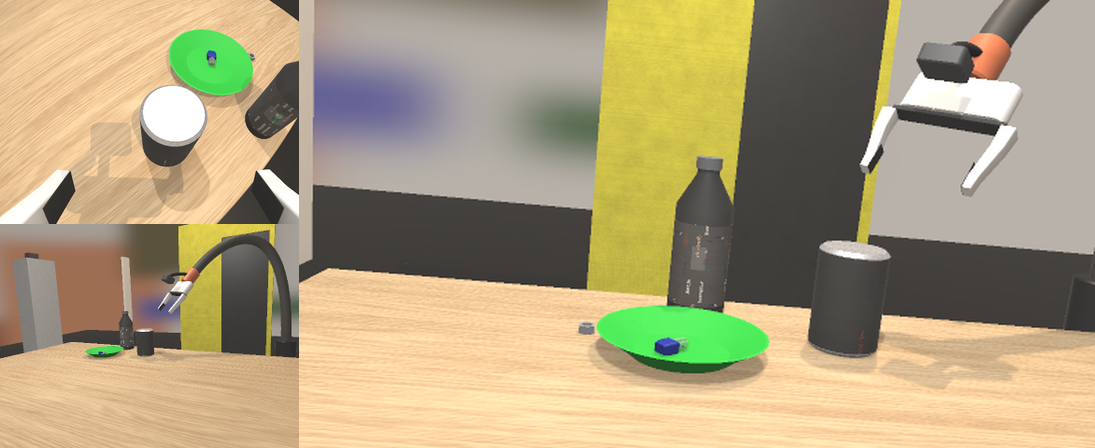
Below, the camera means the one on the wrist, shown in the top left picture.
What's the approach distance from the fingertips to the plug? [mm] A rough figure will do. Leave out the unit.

300

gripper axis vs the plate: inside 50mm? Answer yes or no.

no

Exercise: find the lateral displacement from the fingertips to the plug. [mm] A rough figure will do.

right 96

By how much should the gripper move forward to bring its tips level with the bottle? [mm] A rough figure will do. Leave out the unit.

124

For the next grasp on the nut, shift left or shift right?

right

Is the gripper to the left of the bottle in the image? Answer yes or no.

yes

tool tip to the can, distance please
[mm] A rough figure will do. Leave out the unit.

102

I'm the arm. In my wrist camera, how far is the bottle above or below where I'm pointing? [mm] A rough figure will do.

up 32

